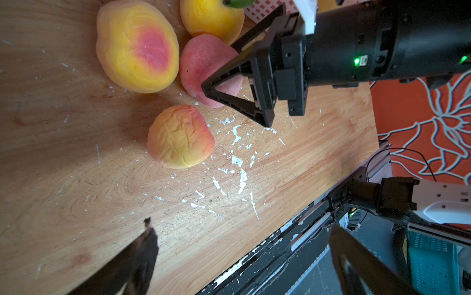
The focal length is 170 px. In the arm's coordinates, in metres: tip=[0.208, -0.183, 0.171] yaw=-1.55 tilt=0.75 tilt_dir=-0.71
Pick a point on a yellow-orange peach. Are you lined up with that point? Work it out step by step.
Yellow-orange peach: at (180, 138)
Where the gripper would land if it went straight down: (179, 189)
Gap right in the image ≈ -0.014 m
Gap up in the image ≈ 0.058 m
Image right, in the arm's axes = (cos(yaw), sin(yaw)) = (cos(-1.55), sin(-1.55)) = (0.021, -1.000)
Image up, in the arm's axes = (-sin(yaw), cos(yaw)) = (1.000, 0.021)
Move = gap right * image right + gap up * image up = -0.014 * (0.021, -1.000) + 0.058 * (1.000, 0.021) = (0.058, 0.015) m
Goal = tip + move = (0.208, -0.183) + (0.058, 0.015) = (0.266, -0.168) m
Length of the move = sqrt(0.058^2 + 0.015^2) = 0.060 m
Lined up (within 0.02 m)? 0.060 >= 0.02, so no
